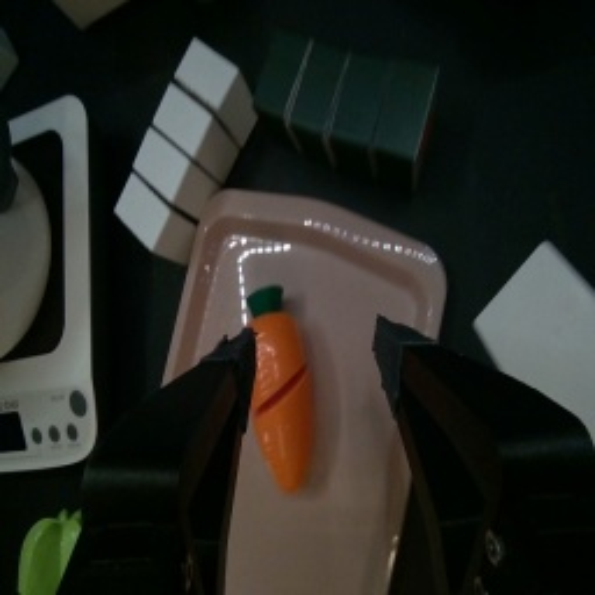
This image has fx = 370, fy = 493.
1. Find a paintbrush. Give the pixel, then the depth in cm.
No paintbrush in view.
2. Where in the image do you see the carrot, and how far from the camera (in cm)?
(284, 400), 19.9 cm
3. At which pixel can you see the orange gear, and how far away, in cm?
Not in frame.
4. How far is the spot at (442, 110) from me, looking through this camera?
21.6 cm.
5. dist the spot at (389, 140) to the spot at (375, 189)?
3.8 cm.
